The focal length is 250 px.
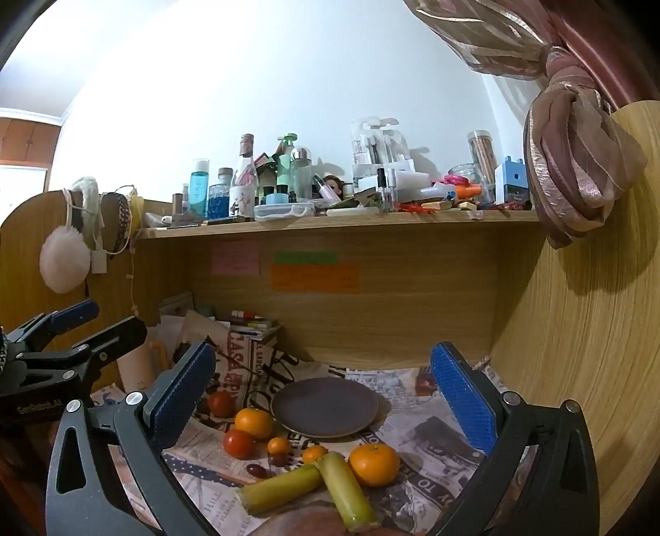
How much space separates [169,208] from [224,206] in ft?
0.862

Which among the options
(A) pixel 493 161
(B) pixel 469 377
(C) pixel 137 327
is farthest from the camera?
(A) pixel 493 161

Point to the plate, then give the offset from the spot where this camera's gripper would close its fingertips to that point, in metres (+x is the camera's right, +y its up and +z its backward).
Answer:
[325, 406], offset (0.002, -0.207, -0.290)

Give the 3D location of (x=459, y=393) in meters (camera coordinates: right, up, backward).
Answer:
(0.052, -0.045, -0.079)

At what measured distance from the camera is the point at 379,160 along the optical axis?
457mm

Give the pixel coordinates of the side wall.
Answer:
(578,371)

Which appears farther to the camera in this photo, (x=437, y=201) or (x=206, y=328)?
(x=206, y=328)

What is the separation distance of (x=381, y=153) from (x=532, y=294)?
0.377 meters

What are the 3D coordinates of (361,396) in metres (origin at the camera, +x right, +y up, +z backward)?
(0.072, -0.233, -0.437)

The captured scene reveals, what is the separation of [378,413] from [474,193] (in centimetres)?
39.4

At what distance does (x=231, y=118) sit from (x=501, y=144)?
2.311 ft

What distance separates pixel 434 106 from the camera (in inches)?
18.06

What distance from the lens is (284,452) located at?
0.947 ft

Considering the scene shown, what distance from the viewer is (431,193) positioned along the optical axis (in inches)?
13.05

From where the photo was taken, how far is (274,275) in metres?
0.584

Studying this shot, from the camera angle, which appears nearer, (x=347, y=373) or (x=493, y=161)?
(x=493, y=161)

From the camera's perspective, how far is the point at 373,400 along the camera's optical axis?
0.417 m

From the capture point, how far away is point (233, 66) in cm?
56.9

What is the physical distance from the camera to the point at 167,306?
21.60 inches
